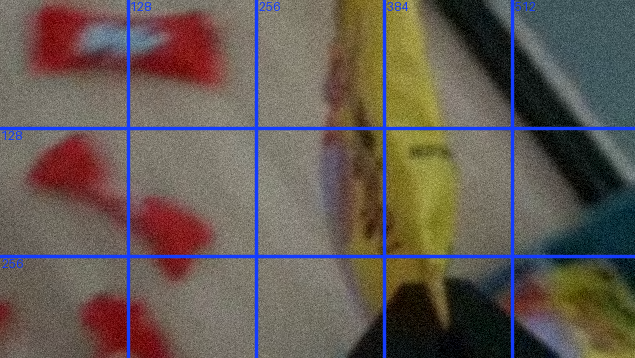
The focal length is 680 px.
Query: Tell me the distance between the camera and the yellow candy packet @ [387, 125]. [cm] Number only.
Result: 10.8
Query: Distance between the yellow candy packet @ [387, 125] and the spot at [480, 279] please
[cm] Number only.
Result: 25.9
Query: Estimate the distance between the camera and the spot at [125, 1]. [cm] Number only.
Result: 36.1
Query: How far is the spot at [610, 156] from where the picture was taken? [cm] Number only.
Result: 36.4
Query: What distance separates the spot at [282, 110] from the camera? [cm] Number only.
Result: 35.8
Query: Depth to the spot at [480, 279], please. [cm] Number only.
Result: 34.9
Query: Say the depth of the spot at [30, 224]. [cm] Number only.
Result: 32.0
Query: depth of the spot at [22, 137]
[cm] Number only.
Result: 33.1
